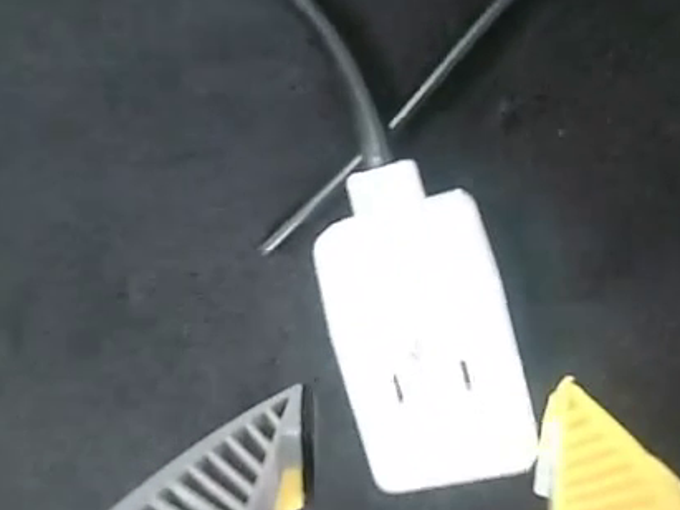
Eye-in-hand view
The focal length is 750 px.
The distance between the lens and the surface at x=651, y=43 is 13.0cm.
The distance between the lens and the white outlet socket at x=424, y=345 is 11.7cm.
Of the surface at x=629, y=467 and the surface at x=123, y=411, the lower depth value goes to the surface at x=629, y=467.
